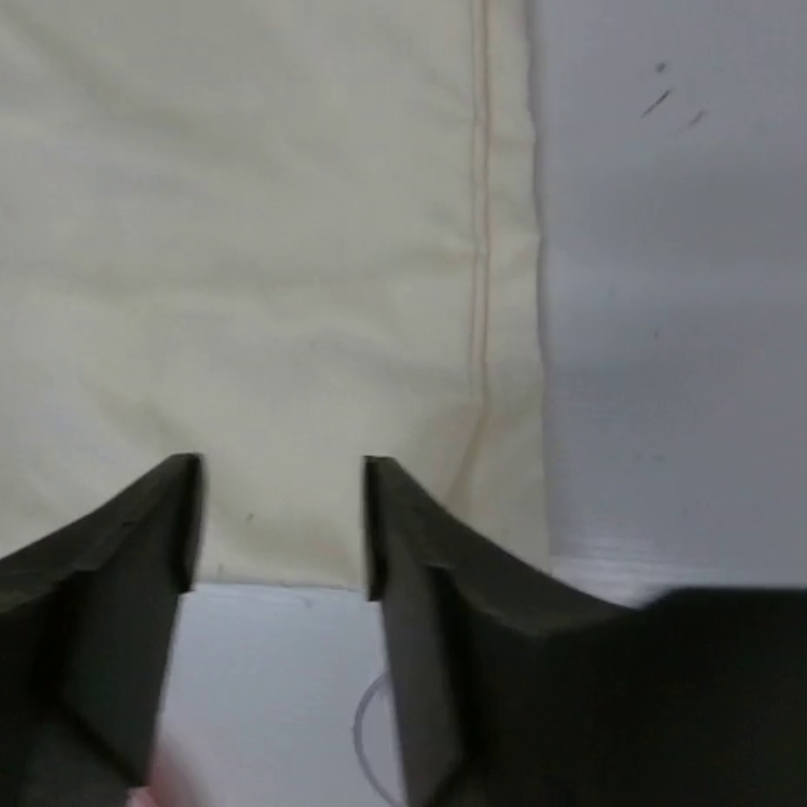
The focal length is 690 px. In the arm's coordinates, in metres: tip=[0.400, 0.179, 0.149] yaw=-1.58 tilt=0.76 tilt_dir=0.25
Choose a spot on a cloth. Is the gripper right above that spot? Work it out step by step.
Cloth: at (77, 225)
Spot straight below the gripper: (372, 387)
Offset right in the image ~ -0.127 m
Offset up in the image ~ 0.066 m
Image right, in the arm's axes = (cos(yaw), sin(yaw)) = (cos(-1.58), sin(-1.58)) = (-0.009, -1.000)
Image up, in the arm's axes = (-sin(yaw), cos(yaw)) = (1.000, -0.009)
Move = offset right * image right + offset up * image up = -0.127 * (-0.009, -1.000) + 0.066 * (1.000, -0.009) = (0.067, 0.126) m
Goal = tip + move = (0.400, 0.179) + (0.067, 0.126) = (0.467, 0.305) m
Length of the move = sqrt(0.067**2 + 0.126**2) = 0.143 m
Lined up (within 0.02 m)? 0.143 >= 0.02, so no
